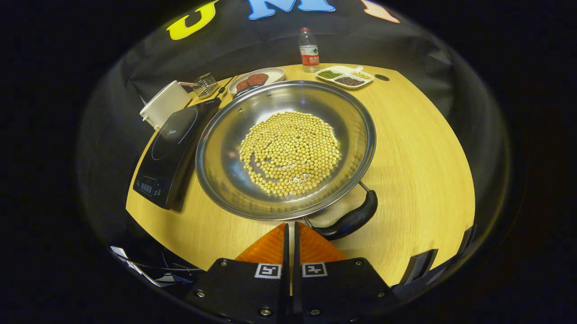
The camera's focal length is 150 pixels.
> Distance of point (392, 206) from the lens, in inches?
6.6 inches from the camera.
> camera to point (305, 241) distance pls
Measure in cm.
Around 10.6 centimeters.
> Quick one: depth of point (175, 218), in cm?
I'd say 21.7 centimeters.
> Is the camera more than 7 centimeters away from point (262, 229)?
yes
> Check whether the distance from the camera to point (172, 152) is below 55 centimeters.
yes
